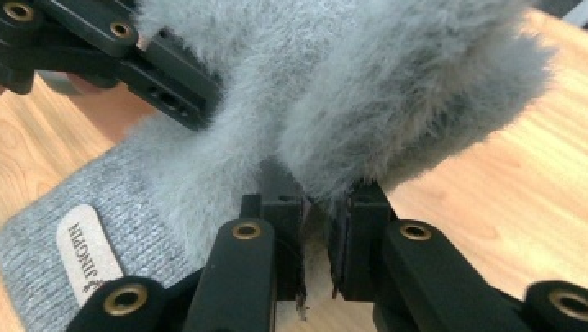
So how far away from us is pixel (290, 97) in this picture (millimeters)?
~92 mm
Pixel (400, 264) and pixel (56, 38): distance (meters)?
~0.095 m
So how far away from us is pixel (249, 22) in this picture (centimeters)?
~9.5 cm
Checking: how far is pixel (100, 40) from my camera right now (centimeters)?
~8.8 cm
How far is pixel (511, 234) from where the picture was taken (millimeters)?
~256 mm
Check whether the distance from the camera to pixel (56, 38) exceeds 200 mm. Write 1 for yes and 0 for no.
0
